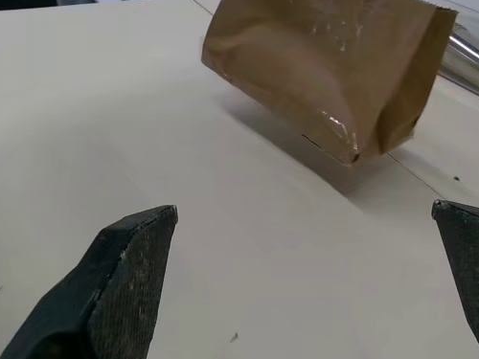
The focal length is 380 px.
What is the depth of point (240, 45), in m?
0.324
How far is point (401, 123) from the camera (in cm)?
28.7
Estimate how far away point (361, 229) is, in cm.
28.9
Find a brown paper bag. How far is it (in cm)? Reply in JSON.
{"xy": [335, 50], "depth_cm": 28.8}
